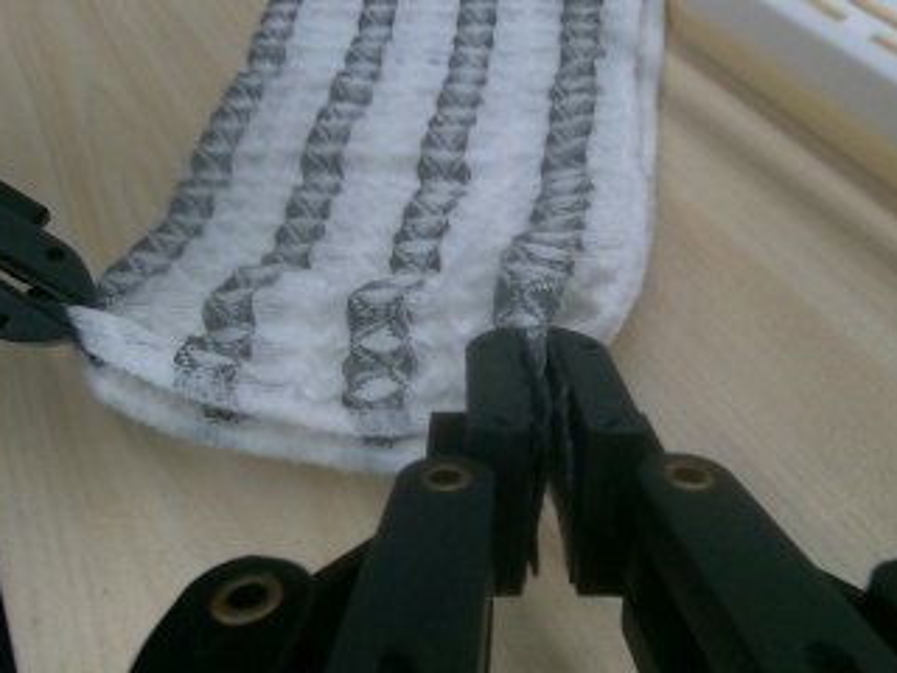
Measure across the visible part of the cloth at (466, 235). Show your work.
Real size ≈ 13.6 cm
Endpoints: (147, 235), (648, 235)
Size in the image = 648 − 147 = 501 px
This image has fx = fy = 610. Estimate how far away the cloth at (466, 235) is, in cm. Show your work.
Depth = focal length × real size / size in the image = 610 × 13.6 / 501 = 16.6 cm
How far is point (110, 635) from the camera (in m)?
0.127
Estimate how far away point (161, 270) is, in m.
0.159
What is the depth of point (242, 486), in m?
0.140
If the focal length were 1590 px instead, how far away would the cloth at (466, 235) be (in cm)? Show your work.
Depth = focal length × real size / size in the image = 1590 × 13.6 / 501 = 43.2 cm
